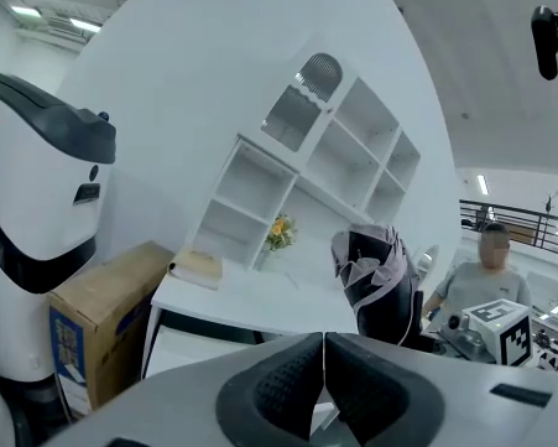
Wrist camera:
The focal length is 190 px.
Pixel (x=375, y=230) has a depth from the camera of 19.1 cm.
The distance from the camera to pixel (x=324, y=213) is 122.4 cm.
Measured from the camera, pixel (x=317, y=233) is 123.2 cm away.
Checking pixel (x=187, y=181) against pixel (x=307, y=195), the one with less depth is pixel (x=187, y=181).
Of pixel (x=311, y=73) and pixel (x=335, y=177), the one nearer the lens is pixel (x=311, y=73).
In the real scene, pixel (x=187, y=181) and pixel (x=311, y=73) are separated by 80.5 cm, point to point.
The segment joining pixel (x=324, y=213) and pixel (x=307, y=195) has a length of 17.9 cm.
